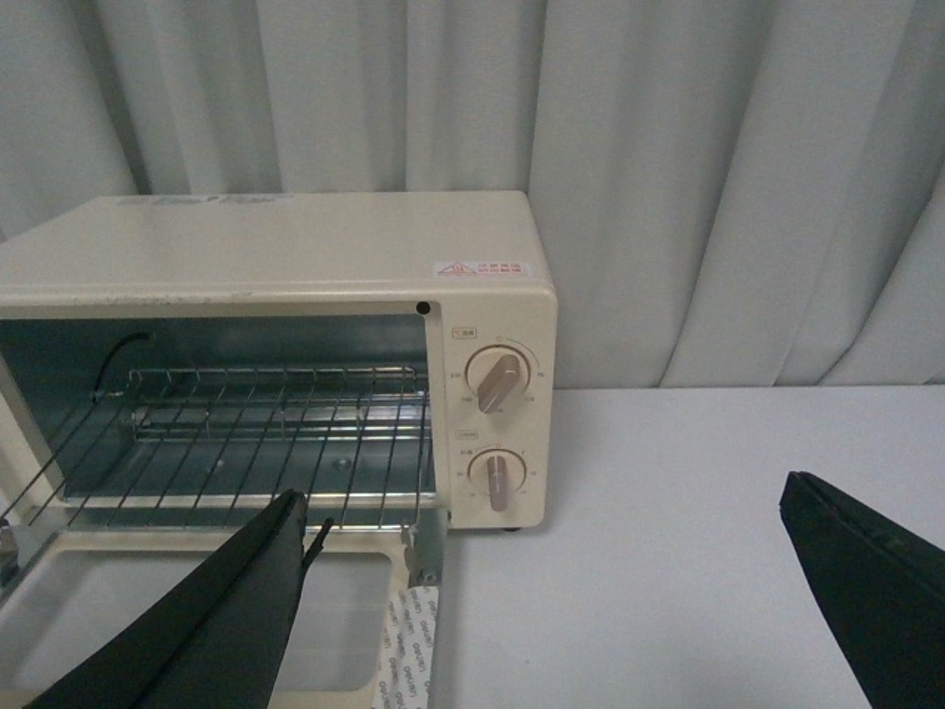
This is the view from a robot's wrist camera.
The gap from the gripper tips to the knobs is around 0.227 metres.
